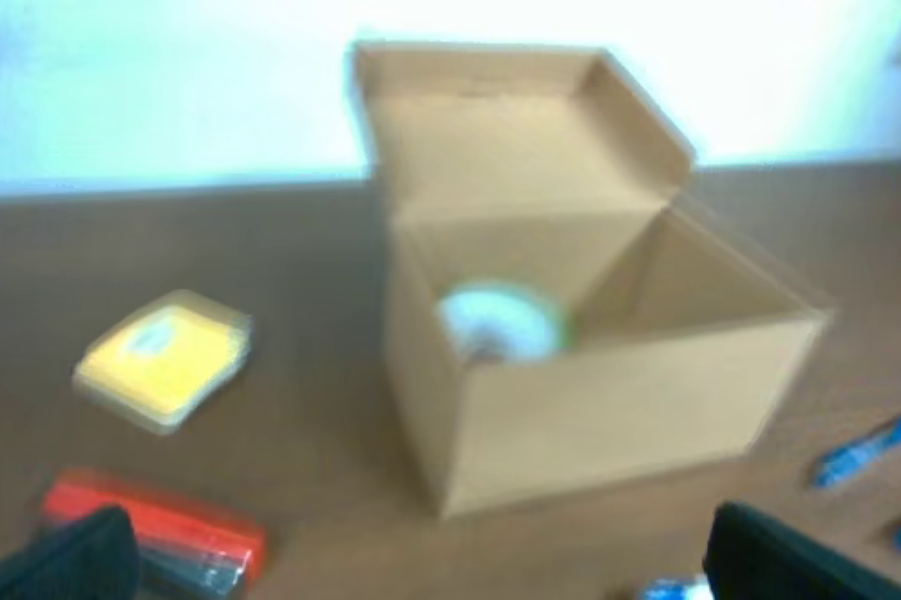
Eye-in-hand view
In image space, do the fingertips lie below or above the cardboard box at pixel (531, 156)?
below
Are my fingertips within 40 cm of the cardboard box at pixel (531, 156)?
yes
